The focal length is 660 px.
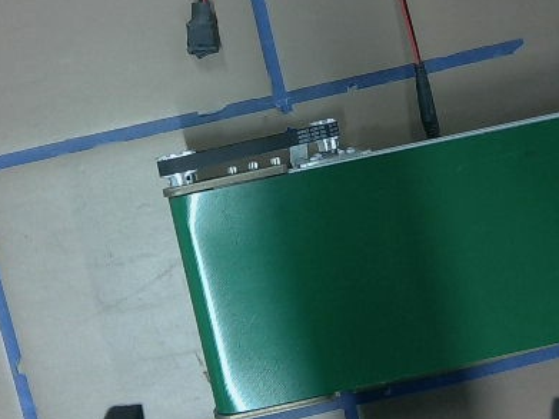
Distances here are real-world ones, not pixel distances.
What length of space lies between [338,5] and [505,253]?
0.697 ft

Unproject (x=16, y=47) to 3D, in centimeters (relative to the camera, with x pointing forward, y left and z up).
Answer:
(47.9, 19.1, 11.7)

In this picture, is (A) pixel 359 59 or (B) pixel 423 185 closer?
(B) pixel 423 185

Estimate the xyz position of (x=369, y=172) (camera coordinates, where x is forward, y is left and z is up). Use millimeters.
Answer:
(421, -57, 24)

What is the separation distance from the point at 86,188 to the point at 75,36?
0.364ft

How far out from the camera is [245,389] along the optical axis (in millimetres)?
436

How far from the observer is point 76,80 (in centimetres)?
48.3

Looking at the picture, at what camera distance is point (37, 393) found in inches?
20.31

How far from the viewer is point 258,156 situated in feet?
1.518

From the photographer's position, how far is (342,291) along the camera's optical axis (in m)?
0.430

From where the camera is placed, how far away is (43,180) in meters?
0.493

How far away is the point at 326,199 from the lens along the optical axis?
42.3 centimetres

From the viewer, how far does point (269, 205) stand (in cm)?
42.2

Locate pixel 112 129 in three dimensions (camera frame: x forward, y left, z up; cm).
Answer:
(48.9, 12.3, 5.9)

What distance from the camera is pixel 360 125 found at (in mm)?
491

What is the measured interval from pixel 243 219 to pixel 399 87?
0.531 feet

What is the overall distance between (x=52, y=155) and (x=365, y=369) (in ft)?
0.891

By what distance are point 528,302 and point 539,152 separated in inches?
3.89

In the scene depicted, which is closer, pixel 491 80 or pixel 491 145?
pixel 491 145

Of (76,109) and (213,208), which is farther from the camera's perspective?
(76,109)

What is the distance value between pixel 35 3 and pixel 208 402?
324mm
